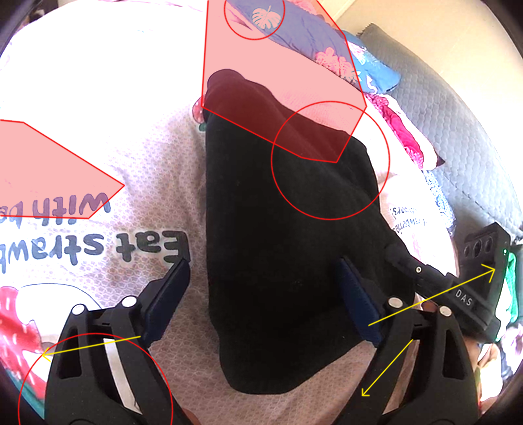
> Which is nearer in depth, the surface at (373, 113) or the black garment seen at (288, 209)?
black garment seen at (288, 209)
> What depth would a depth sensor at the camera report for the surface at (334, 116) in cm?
36.1
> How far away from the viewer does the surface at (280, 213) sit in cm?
11.1
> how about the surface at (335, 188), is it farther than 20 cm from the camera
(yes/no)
No
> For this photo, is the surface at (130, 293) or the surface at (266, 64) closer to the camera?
surface at (130, 293)
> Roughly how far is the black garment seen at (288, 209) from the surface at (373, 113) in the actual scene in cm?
66.7
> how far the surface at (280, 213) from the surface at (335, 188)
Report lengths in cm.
5.5
